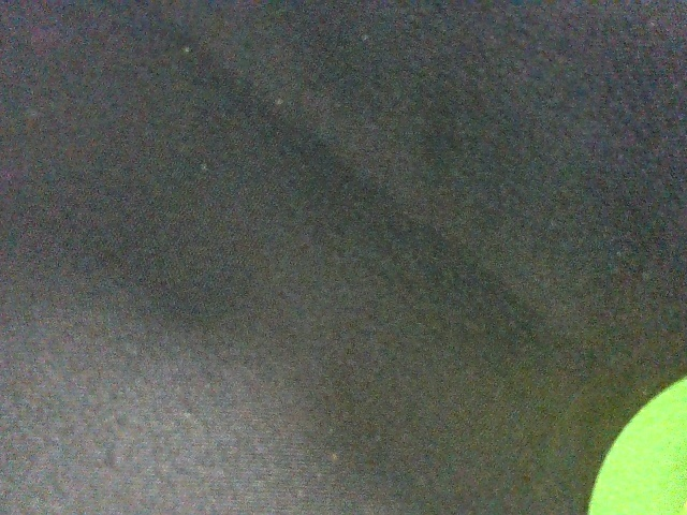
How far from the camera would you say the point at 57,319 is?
0.367 ft

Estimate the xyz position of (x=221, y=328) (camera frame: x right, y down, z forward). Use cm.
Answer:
(-2.1, 1.2, 11.1)

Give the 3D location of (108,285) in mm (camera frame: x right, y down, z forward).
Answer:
(-40, 5, 112)

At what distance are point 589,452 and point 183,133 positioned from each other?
87 millimetres

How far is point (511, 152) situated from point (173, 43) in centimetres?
6.0

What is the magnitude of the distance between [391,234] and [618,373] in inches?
1.74

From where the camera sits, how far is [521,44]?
0.110 meters

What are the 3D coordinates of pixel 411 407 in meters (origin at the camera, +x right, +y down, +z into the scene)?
(0.011, 0.025, 0.110)

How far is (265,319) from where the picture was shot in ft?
0.364

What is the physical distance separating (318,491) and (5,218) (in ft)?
0.231

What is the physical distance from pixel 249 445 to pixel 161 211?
4.2cm

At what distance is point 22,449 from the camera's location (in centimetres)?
11.2

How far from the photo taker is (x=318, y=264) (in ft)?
0.363

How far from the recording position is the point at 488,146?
0.110 meters

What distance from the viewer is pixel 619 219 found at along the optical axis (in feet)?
0.358

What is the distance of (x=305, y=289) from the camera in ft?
0.363

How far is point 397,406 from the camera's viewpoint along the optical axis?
110 millimetres

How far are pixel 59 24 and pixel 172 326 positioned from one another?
5.5cm
